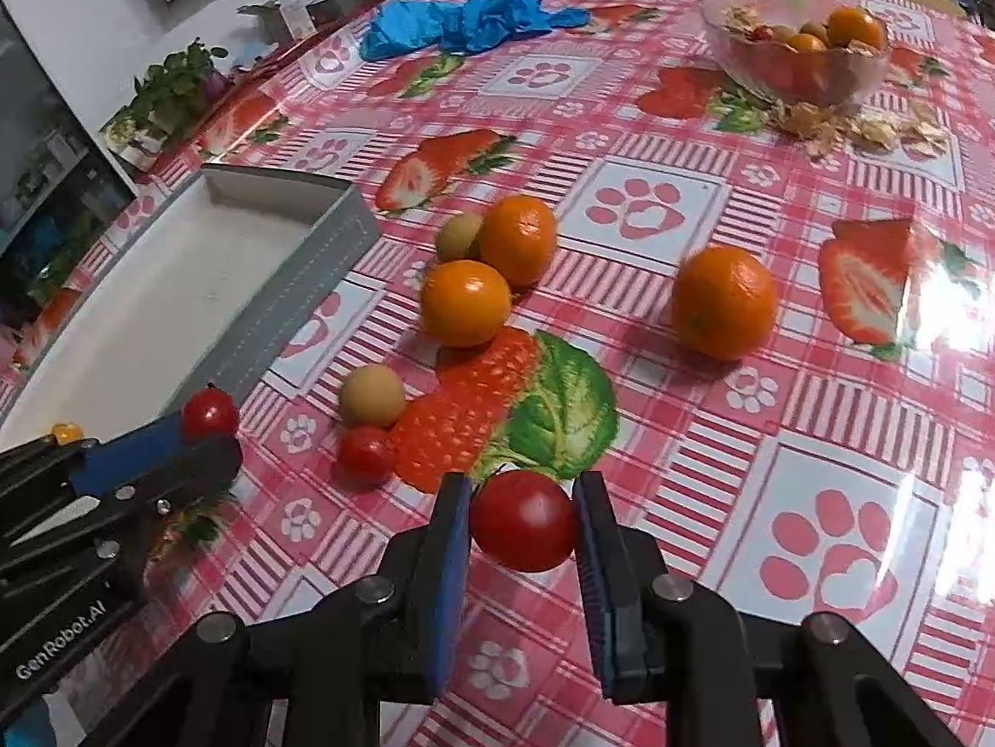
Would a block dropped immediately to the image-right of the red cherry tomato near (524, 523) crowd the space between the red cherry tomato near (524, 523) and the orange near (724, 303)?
yes
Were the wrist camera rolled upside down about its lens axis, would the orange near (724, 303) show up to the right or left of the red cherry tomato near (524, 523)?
left
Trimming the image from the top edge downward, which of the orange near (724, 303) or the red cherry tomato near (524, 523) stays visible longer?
the red cherry tomato
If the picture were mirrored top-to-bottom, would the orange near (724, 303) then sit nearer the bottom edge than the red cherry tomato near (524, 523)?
yes
